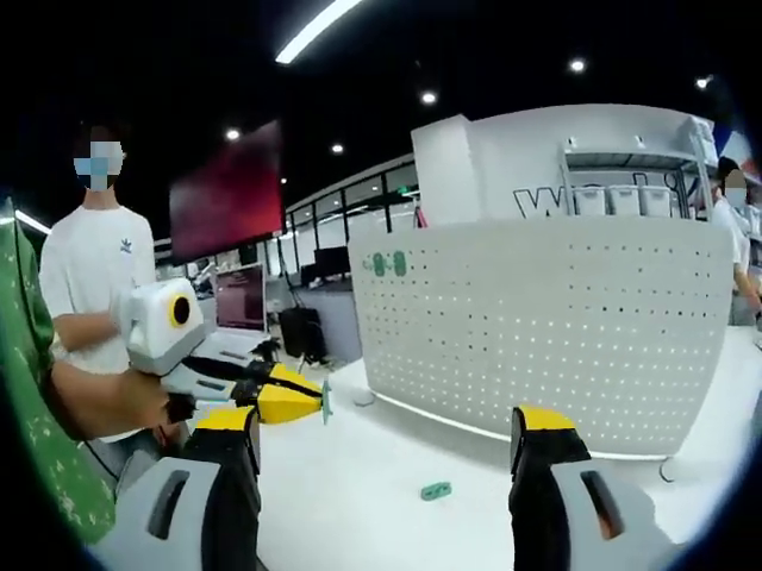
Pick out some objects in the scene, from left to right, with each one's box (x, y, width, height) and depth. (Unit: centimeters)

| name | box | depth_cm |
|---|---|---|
| large display screen | [170, 121, 112, 143] | 62.2 |
| computer monitor | [216, 263, 51, 68] | 79.7 |
| computer monitor | [300, 264, 21, 23] | 294.7 |
| computer monitor | [314, 246, 36, 31] | 304.8 |
| green plastic piece | [373, 253, 13, 24] | 47.8 |
| green plastic piece | [393, 251, 13, 26] | 44.2 |
| green plastic piece | [420, 482, 32, 19] | 27.9 |

